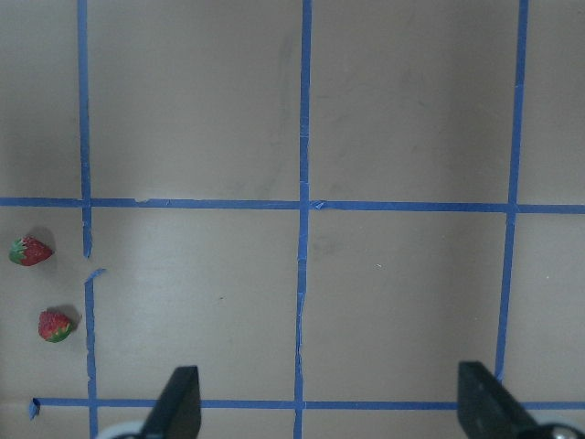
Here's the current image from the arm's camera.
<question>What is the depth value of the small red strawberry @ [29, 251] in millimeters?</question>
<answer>455</answer>
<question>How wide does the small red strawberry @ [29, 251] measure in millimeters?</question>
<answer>34</answer>
